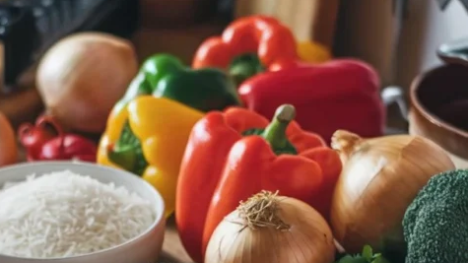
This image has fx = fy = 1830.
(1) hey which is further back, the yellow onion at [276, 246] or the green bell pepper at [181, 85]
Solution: The green bell pepper
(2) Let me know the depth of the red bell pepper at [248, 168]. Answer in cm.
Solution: 115.2 cm
